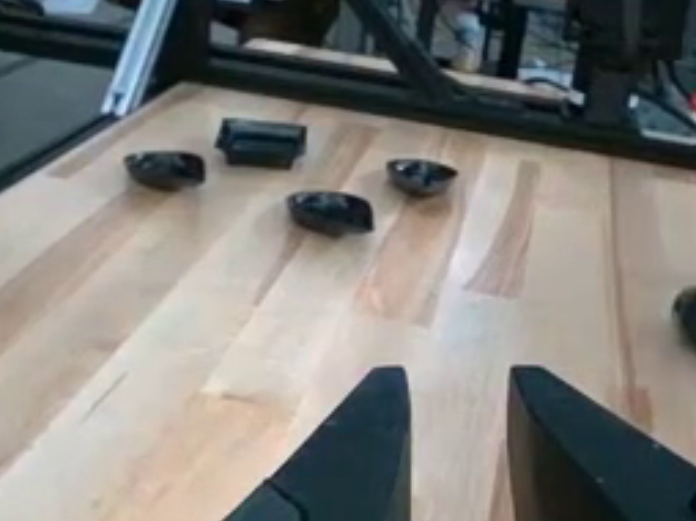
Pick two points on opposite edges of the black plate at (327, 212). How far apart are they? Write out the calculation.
True span ≈ 4.8 cm
Opposite edges: (291, 213), (371, 213)
Span in pixels = 371 − 291 = 80 px
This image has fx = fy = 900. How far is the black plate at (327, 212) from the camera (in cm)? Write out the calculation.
Distance = focal length × true span ÷ span in pixels = 900 × 4.8 ÷ 80 = 54.0 cm
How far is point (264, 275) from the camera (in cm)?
48.5
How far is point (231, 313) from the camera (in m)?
0.445
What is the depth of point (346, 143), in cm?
68.5
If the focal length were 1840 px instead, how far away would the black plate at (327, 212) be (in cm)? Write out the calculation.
Distance = focal length × true span ÷ span in pixels = 1840 × 4.8 ÷ 80 = 110.4 cm
